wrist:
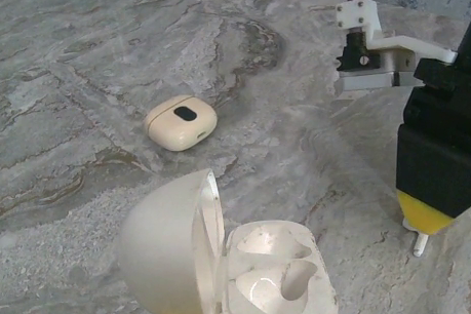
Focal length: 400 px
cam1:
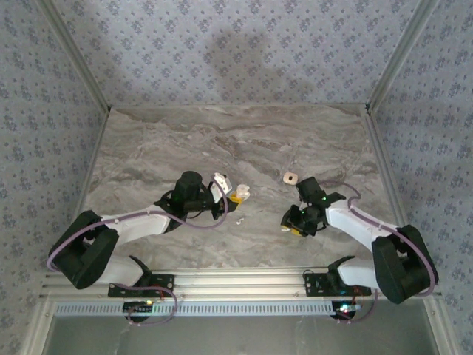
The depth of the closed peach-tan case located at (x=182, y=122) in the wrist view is 304 millimetres.
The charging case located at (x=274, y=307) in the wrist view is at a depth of 66 millimetres.
